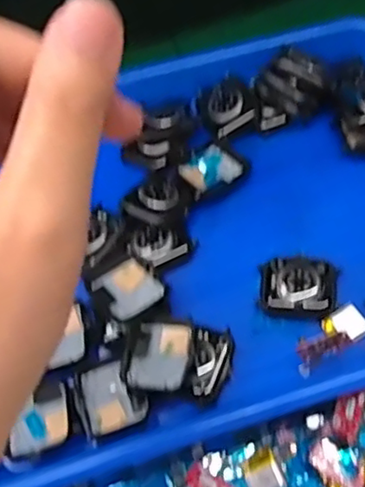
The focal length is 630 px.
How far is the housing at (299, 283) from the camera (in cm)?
35.6
